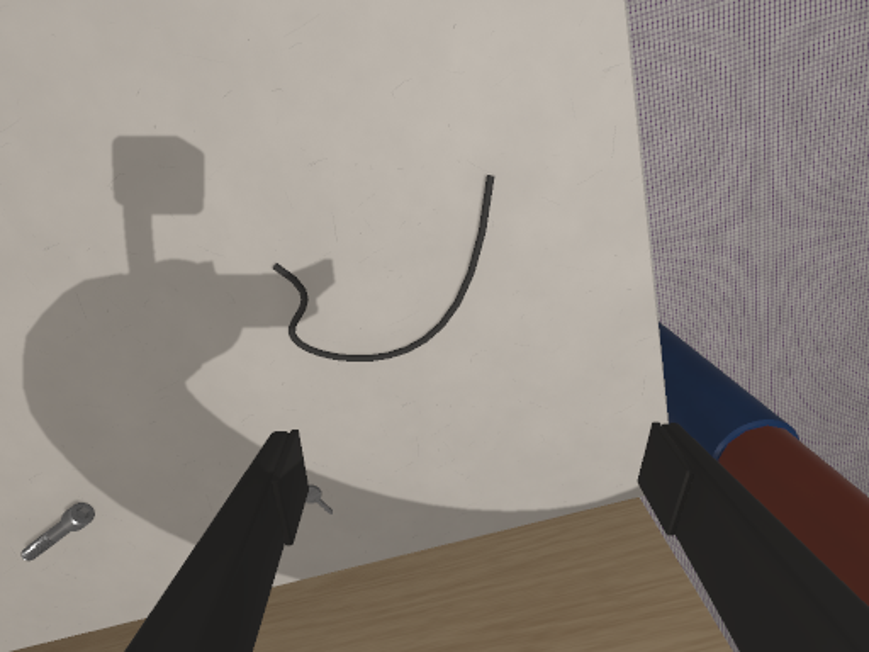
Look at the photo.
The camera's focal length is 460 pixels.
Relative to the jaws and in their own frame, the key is 12.8 cm left, 31.2 cm down and 28.0 cm forward.
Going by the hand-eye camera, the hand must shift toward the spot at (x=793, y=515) down.
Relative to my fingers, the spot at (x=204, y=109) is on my left.
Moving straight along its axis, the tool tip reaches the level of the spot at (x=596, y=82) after 31.0 cm.
